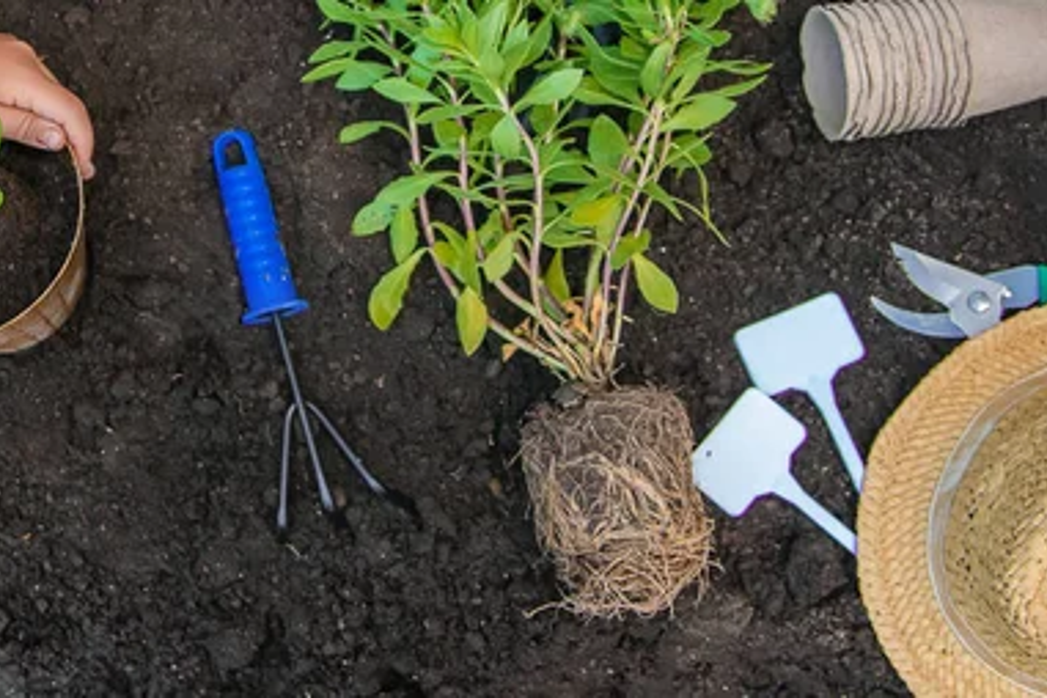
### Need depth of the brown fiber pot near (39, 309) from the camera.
106.5 cm

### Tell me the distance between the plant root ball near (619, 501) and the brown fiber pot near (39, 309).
30.6 cm

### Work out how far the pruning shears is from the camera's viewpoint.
114.1 cm

